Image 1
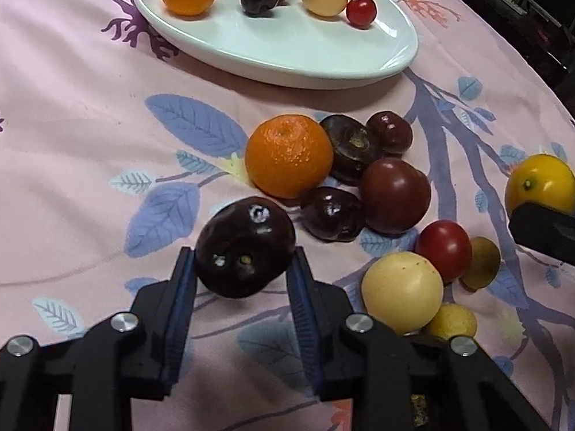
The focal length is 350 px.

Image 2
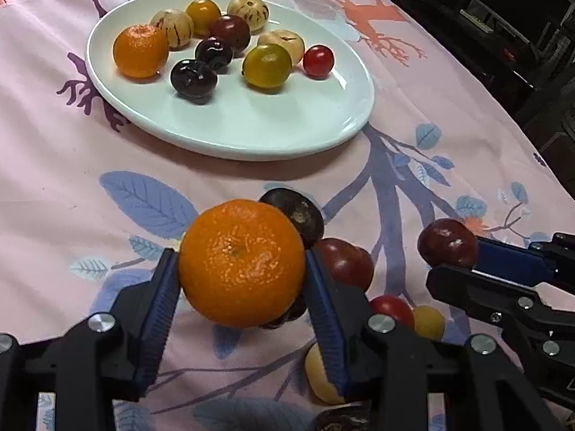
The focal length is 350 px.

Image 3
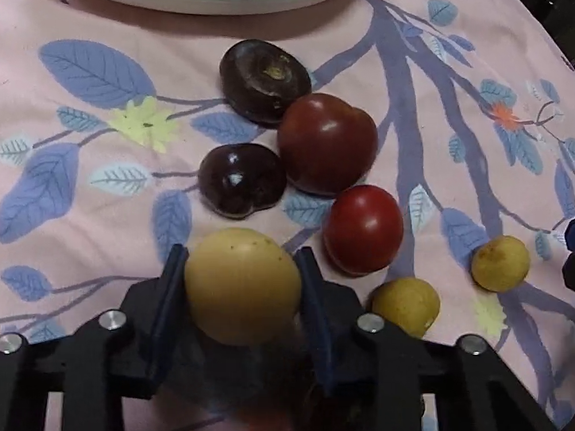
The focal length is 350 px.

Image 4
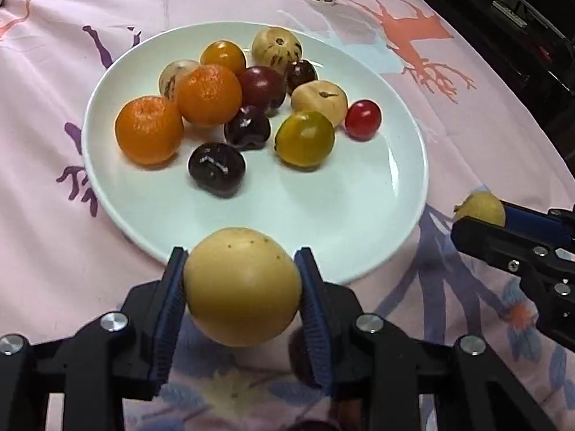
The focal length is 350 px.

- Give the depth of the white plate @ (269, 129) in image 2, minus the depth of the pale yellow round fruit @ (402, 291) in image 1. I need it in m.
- 0.144 m
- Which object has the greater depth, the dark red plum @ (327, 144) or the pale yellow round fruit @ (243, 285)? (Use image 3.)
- the dark red plum
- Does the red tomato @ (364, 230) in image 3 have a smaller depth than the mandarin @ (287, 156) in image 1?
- yes
